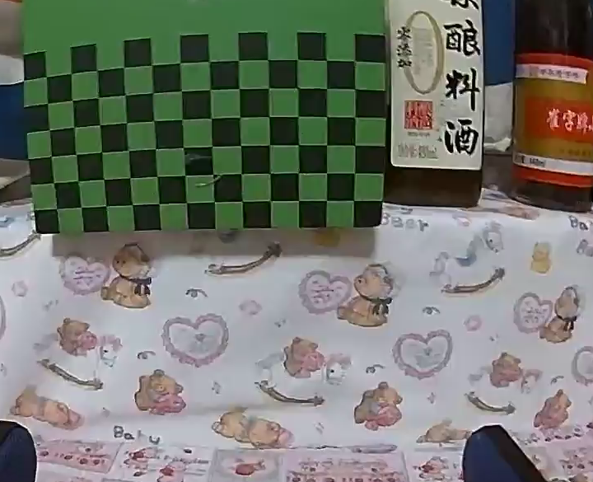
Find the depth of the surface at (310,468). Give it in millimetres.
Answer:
277 millimetres
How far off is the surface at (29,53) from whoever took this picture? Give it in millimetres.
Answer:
208 millimetres
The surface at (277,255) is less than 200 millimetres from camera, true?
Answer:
no
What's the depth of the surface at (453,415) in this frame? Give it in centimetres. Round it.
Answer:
30 centimetres
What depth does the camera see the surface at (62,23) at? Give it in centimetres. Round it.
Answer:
21 centimetres
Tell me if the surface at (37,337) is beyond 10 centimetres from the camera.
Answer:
yes
